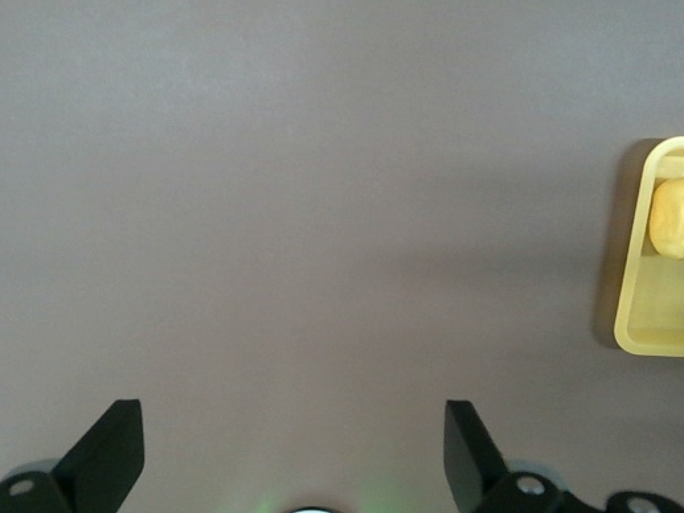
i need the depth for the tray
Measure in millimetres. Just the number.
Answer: 626
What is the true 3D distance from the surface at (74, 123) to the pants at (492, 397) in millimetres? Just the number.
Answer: no pants visible
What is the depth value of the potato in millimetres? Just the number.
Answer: 572
